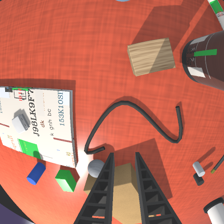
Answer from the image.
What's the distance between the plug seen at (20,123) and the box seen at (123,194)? 0.222 m
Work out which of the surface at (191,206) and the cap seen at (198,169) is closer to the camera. the cap seen at (198,169)
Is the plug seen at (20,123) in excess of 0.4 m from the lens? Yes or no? no
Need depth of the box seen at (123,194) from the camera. 0.187 m
